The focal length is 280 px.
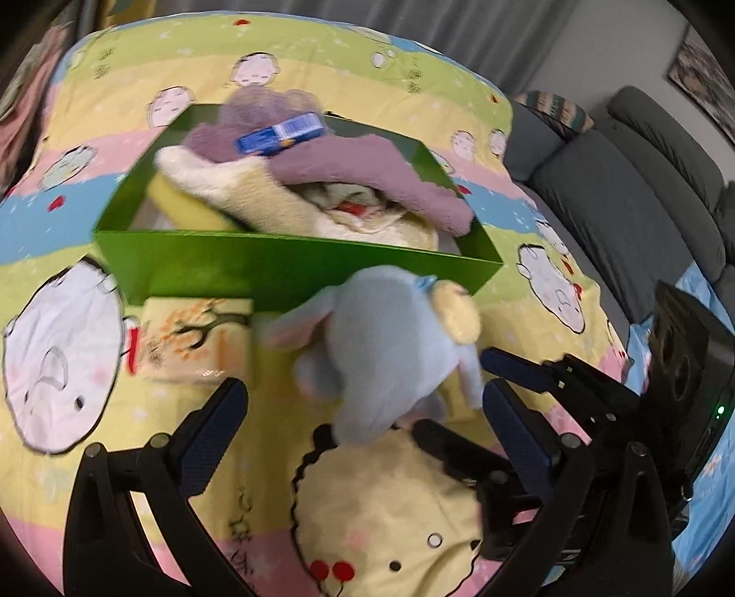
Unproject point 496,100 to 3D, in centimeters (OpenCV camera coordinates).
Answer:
(30.8, -48.4, 50.2)

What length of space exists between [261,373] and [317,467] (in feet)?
0.217

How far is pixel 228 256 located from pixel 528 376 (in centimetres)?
19.1

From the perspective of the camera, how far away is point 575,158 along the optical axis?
612mm

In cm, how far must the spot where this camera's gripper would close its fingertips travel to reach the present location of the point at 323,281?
6.4

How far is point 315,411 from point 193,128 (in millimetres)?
294

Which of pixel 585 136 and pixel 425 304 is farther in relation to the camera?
pixel 585 136

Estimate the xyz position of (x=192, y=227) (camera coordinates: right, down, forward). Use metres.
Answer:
(-0.102, -0.042, 0.136)

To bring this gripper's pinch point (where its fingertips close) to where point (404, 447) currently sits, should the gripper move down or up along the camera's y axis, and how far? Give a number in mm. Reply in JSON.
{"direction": "down", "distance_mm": 59}

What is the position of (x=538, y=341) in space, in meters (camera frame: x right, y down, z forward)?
(0.184, 0.044, 0.263)

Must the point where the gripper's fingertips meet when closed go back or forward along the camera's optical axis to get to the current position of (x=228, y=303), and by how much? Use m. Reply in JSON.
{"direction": "forward", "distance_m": 0.023}

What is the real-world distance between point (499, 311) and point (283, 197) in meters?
0.232

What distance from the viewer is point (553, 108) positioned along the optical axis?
0.685 m

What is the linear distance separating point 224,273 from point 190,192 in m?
0.050

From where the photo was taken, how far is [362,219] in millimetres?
185

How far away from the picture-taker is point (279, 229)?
137 millimetres

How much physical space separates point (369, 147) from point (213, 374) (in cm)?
17.3

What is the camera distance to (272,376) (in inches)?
6.37

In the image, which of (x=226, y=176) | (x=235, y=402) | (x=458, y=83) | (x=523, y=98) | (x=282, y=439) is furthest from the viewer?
(x=523, y=98)

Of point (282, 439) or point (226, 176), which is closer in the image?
point (226, 176)

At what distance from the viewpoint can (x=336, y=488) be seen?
0.135 m

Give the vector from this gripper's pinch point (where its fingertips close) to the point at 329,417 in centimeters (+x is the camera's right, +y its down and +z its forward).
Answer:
(-2.4, 3.6, 3.0)

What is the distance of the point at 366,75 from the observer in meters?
0.383

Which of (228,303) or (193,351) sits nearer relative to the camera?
(193,351)

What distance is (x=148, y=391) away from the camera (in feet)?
0.414

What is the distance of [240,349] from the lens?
0.142 metres

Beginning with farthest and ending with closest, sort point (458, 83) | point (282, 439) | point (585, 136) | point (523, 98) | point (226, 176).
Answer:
point (523, 98) → point (585, 136) → point (458, 83) → point (282, 439) → point (226, 176)
